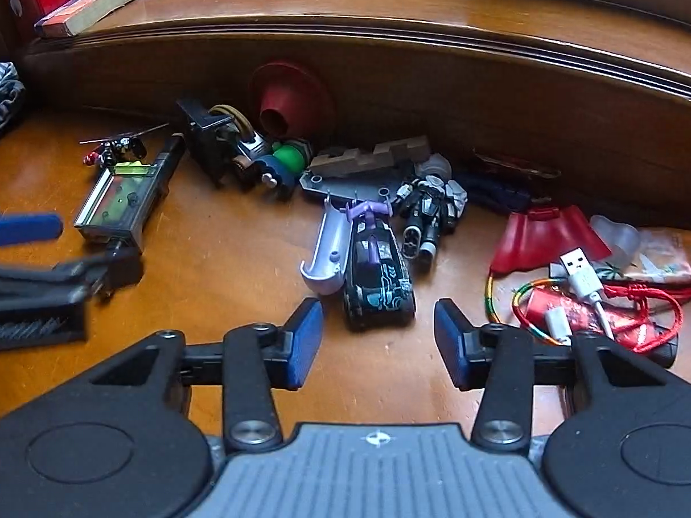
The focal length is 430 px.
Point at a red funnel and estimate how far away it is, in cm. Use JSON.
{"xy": [290, 100], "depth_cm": 26.3}
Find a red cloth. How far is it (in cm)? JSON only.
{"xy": [546, 237], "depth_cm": 21.8}
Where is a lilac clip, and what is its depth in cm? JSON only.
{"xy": [324, 254], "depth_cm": 22.0}
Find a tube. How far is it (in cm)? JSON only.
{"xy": [665, 248], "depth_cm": 20.1}
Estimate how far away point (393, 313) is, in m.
0.20
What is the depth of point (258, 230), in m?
0.26
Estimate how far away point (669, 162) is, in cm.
19.8
